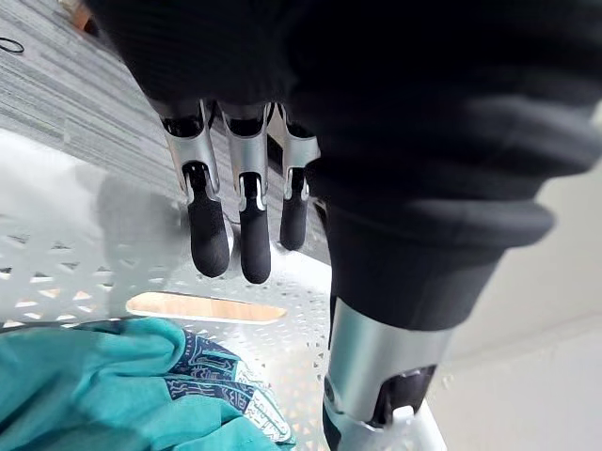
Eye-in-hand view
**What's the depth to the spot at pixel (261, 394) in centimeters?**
23.2 centimetres

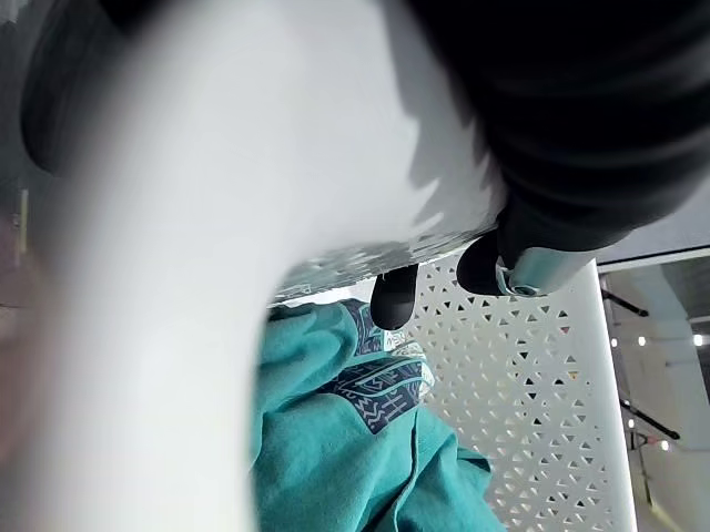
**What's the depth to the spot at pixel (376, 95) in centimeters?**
5.2 centimetres

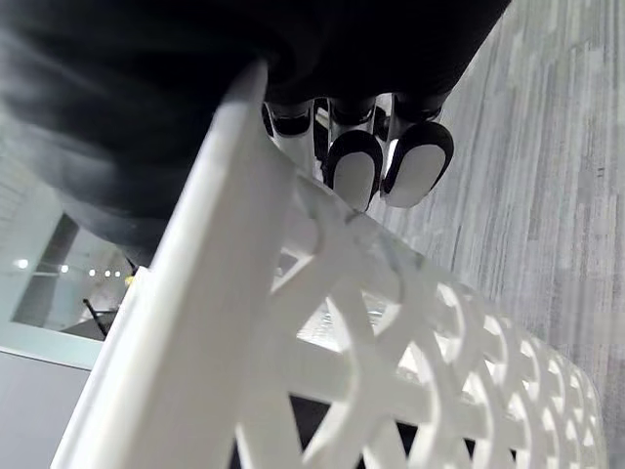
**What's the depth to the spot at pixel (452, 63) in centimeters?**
6.7 centimetres

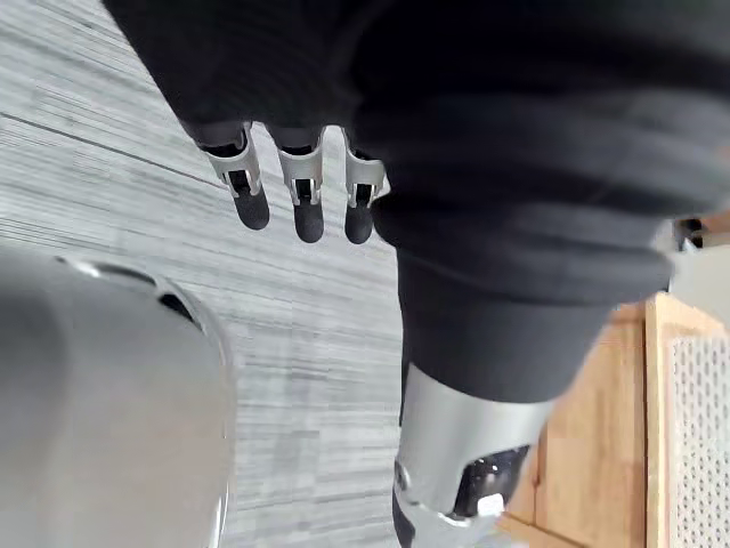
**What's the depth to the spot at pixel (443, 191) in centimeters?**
6.4 centimetres

